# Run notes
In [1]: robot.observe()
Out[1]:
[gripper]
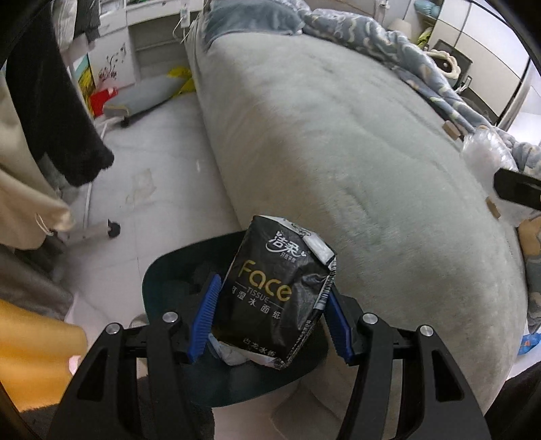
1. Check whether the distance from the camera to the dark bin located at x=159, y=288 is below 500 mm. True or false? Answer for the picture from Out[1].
true
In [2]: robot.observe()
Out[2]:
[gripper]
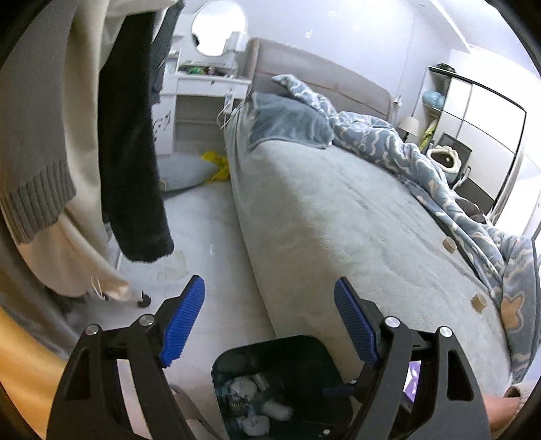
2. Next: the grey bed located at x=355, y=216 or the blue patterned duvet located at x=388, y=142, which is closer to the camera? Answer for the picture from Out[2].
the grey bed
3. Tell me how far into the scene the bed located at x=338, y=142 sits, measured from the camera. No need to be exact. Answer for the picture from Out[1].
206 mm
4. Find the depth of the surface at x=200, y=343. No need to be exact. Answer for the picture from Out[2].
537 mm
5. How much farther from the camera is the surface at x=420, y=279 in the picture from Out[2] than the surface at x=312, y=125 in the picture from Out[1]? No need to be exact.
88 mm
